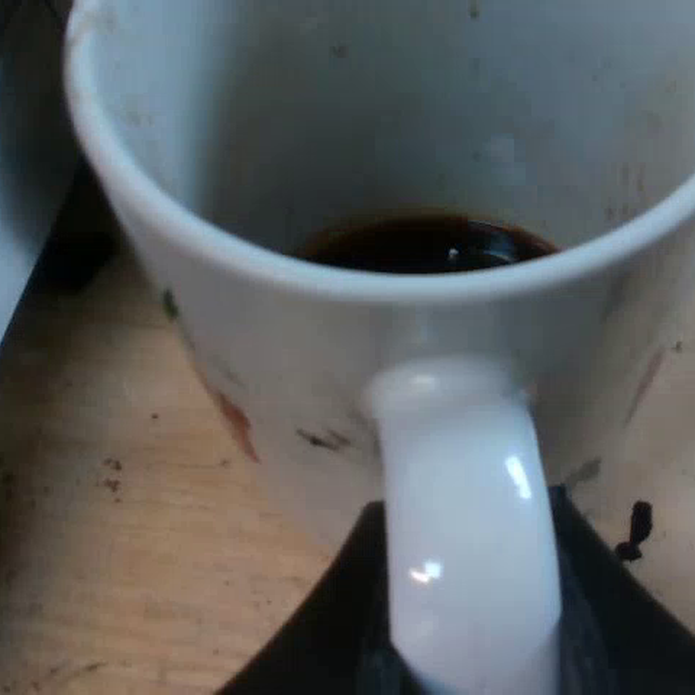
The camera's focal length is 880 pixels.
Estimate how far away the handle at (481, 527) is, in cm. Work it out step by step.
Actual size ≈ 1.7 cm
Endpoints: (385, 536), (551, 521)
Size in pixels = √((551 − 385)² + (536 − 521)²) = 167 px
Distance = focal length × actual size / size in pixels = 880 × 1.7 / 167 = 9.0 cm
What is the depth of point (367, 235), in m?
0.18
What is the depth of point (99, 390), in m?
0.21
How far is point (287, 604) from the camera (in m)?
0.17
